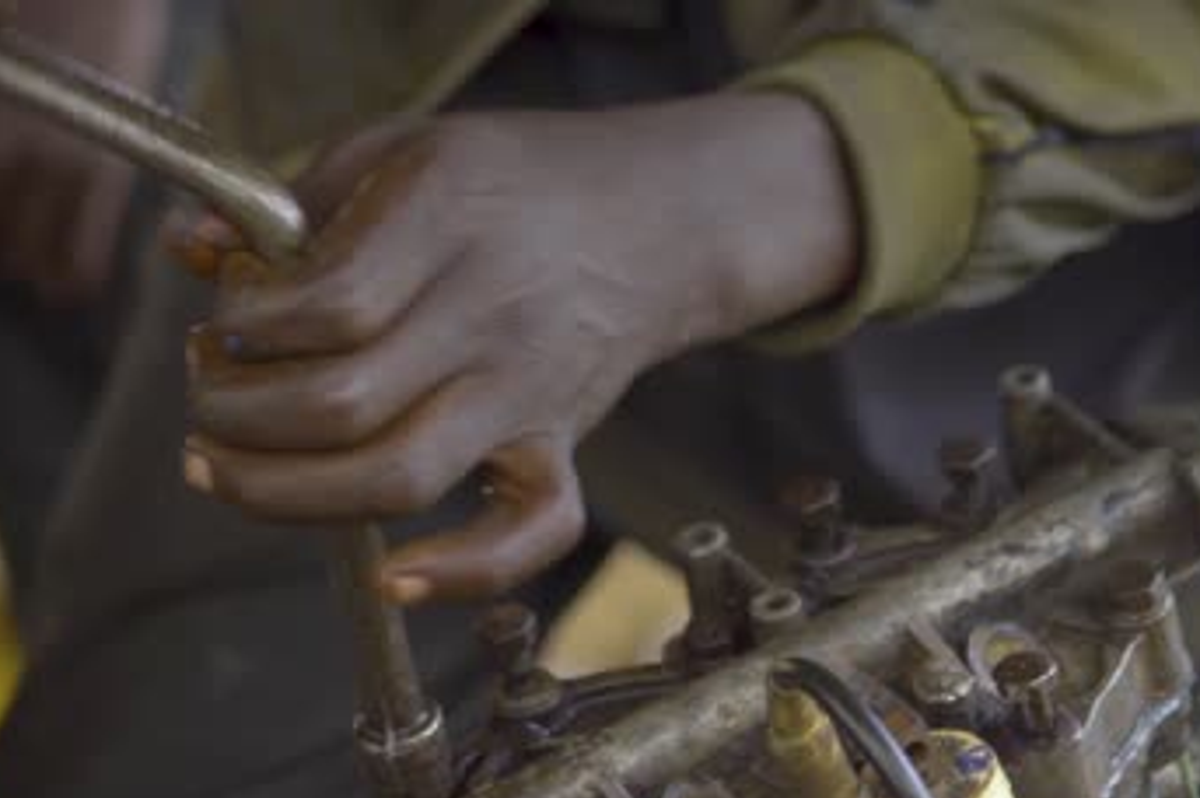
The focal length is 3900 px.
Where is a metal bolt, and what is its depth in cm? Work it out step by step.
Pixel: (708, 589)
Endpoints: (704, 523), (715, 659)
Size in pixels = sqrt((715 - 704)^2 + (659 - 523)^2) = 136 px
Real size: about 3.7 cm
Depth = focal length * real size / size in pixels = 3900 * 3.7 / 136 = 106.1 cm
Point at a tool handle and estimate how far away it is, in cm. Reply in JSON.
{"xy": [134, 134], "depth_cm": 94.8}
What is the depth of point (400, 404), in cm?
98.5
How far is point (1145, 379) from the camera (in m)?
1.240
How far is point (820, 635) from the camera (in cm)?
100.8
